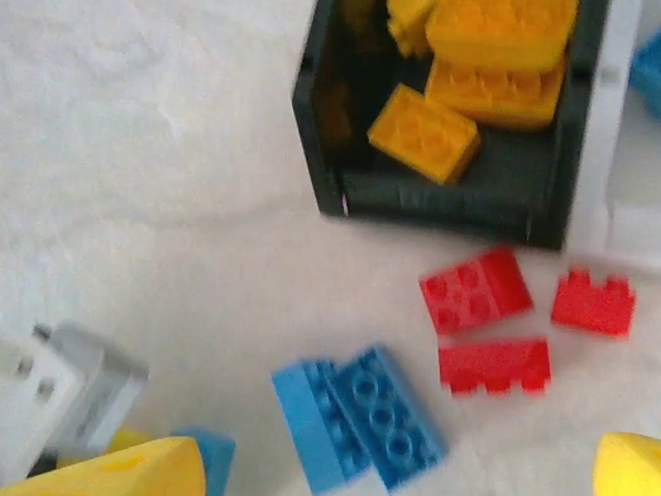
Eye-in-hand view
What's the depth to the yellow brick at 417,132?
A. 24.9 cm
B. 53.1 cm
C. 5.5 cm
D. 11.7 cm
A
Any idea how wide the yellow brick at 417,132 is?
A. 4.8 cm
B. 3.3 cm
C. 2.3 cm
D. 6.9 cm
B
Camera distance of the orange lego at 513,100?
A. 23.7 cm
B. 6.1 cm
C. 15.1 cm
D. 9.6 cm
A
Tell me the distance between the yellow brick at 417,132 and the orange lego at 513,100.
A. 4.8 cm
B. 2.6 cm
A
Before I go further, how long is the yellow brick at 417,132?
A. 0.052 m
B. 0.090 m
A
